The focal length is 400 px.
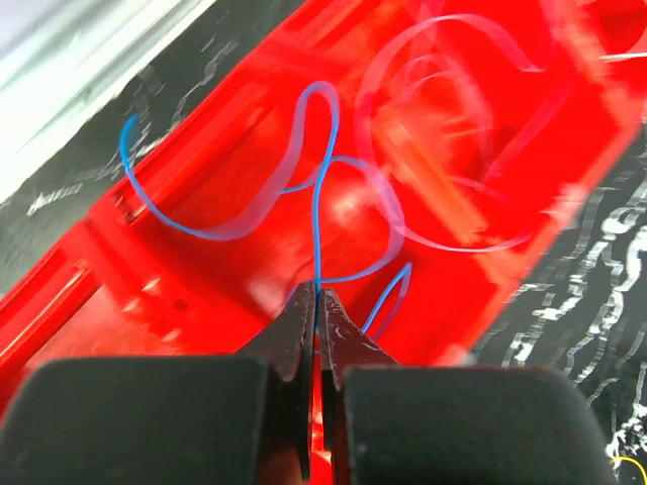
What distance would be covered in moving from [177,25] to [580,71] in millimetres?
227

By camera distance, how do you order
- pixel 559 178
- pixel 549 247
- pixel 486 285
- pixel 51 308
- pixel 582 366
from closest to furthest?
pixel 51 308 → pixel 486 285 → pixel 559 178 → pixel 549 247 → pixel 582 366

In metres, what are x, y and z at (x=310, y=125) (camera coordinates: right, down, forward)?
(-0.008, -0.070, 0.229)

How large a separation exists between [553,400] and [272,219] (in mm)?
216

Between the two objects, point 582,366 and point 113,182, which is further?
point 582,366

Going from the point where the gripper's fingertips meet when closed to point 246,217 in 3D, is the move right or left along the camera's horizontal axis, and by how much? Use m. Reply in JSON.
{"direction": "left", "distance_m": 0.045}

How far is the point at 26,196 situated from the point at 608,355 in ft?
1.49

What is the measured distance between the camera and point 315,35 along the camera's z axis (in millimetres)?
194

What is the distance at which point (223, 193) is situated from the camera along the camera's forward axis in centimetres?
22.9

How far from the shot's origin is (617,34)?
264mm

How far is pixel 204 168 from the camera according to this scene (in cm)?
20.7

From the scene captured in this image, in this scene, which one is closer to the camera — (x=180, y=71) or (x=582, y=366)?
(x=180, y=71)

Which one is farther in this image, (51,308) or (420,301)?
(420,301)

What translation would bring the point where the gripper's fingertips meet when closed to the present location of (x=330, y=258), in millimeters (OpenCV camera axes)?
(5, -12, 105)

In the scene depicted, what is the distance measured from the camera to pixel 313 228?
0.25 metres

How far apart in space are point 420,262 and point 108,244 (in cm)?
17.6

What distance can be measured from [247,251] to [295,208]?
1.55 inches

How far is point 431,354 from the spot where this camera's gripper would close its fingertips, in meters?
0.09

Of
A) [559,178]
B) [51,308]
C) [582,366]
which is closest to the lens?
[51,308]

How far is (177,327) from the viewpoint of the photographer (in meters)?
0.15

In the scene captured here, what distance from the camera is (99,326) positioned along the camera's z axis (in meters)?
0.21

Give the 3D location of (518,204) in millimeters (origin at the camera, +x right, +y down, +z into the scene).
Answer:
(115, -25, 234)

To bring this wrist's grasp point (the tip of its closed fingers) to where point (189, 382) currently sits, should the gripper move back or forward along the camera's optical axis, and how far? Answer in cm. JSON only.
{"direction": "back", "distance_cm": 11.6}

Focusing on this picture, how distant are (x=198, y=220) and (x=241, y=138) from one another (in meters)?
0.05

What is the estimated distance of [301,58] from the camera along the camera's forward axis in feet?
0.61

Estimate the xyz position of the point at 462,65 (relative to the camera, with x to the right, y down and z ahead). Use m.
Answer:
(0.092, -0.121, 0.262)

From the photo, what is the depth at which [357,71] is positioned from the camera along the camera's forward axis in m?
0.17
